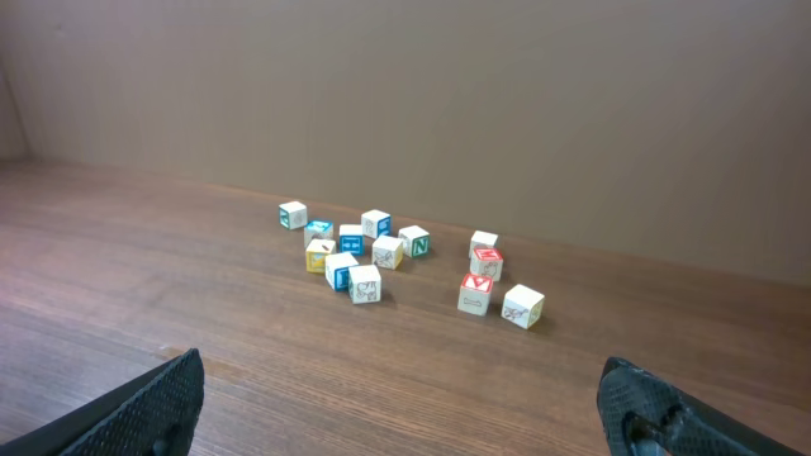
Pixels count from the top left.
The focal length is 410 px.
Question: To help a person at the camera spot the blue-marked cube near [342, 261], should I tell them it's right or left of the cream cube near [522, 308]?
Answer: left

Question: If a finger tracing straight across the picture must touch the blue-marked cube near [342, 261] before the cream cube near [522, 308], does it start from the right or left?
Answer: left

